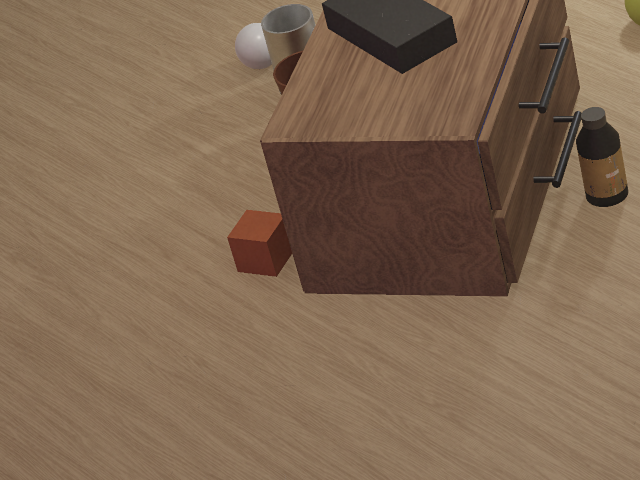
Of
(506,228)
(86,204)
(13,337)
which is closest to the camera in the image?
(506,228)

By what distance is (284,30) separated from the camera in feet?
10.47

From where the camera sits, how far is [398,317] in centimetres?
275.5

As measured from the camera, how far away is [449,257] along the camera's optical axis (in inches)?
107.33

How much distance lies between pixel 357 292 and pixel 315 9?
0.69 m

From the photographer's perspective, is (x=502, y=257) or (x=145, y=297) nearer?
(x=502, y=257)

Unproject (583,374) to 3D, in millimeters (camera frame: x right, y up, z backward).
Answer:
(303, -155, -2601)

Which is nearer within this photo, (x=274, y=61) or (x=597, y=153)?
(x=597, y=153)

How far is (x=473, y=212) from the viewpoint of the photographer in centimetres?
267.0

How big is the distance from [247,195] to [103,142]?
286mm

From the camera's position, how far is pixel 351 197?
2.71 meters

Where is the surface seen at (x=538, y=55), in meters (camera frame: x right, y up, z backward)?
(0.273, 0.231, -2.827)

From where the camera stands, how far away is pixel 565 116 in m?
2.90

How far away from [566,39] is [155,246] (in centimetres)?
60.5

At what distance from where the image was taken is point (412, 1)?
2.79 meters

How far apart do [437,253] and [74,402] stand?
47.9 cm

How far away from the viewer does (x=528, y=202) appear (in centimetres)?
278.6
